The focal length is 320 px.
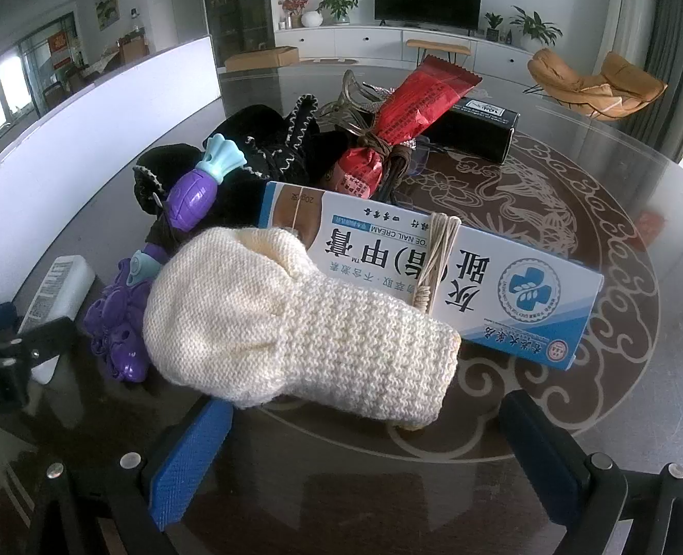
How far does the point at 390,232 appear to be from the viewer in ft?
0.403

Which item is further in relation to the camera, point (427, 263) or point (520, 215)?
point (520, 215)

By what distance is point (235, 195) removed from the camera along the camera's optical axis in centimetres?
15.9

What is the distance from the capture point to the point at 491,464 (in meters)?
0.100

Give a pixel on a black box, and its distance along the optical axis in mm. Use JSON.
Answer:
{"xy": [481, 127], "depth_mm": 215}

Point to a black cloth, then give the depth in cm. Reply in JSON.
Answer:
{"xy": [275, 147], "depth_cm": 17.2}

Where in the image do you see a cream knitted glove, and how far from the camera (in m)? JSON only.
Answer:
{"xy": [297, 328], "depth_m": 0.089}

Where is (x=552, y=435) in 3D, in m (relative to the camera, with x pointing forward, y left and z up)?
(0.070, -0.062, -0.045)

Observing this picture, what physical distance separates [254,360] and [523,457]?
0.297 ft

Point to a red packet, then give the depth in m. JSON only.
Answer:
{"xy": [411, 106], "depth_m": 0.160}

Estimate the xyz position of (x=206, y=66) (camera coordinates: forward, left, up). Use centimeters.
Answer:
(34.7, 19.3, 29.8)

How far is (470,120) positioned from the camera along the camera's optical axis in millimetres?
216

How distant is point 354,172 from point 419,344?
0.114m

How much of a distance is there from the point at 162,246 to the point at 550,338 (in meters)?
0.189

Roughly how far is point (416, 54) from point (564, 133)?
2.492 meters

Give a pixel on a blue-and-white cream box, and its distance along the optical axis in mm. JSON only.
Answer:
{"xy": [461, 276], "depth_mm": 116}

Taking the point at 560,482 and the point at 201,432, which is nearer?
the point at 560,482

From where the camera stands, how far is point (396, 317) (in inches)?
3.64

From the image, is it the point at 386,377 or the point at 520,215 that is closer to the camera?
the point at 386,377

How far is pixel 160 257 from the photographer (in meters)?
0.142

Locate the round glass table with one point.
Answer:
[615, 256]

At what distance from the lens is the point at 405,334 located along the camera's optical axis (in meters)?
0.091

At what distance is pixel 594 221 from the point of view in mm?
187
